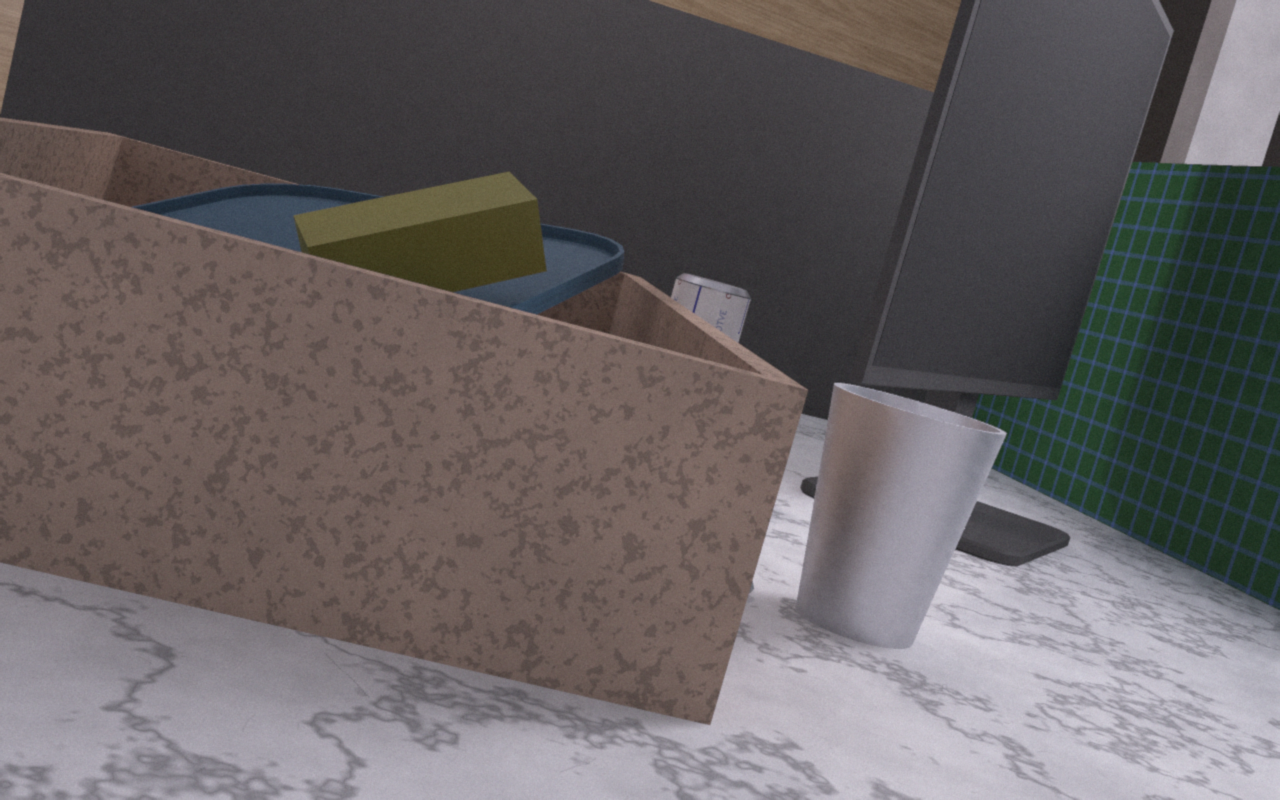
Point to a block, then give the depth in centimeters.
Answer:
(435, 234), 66.2 centimeters

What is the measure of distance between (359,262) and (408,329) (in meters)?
0.224

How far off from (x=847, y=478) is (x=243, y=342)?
0.300 meters

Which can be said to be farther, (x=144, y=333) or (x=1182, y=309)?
(x=1182, y=309)

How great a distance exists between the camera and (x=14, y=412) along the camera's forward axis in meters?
0.435

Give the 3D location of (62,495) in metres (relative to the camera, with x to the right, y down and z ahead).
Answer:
(-0.184, 0.031, 0.440)

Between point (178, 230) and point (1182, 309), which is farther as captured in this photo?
point (1182, 309)

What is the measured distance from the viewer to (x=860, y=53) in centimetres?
477.4

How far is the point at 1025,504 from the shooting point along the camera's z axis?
131.5 cm

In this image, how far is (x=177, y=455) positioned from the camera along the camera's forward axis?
44.2 centimetres

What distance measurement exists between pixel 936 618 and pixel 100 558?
0.442 metres

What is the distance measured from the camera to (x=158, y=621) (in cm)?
42.9

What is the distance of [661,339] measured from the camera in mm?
743

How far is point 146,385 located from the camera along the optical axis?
0.437m

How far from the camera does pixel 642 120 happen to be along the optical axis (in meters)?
1.474

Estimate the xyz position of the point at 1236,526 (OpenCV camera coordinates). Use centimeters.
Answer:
(50.1, 10.6, 115.8)

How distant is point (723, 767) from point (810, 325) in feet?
3.784
